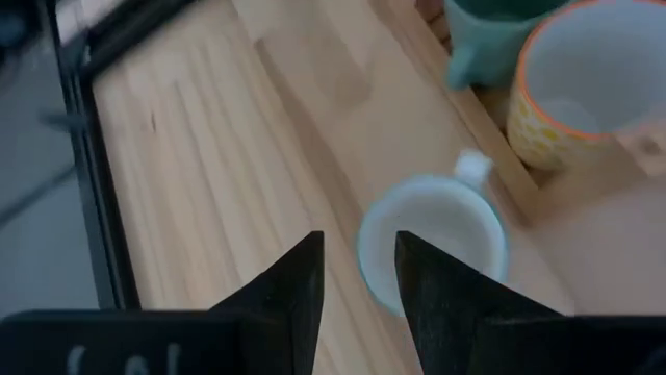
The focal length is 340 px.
Query: If this photo were printed mirror-reversed across a two-page spread, which page would the handle near (459, 78) be on, right or left?
Result: left
Query: If the handle near (459, 78) were pushed directly away from the centre of the photo, which way would it move in the image, right or left?
Result: right
Query: To drag the mug near (435, 206) toward the centre of the photo, which way should it be pulled, right or left?
Result: left
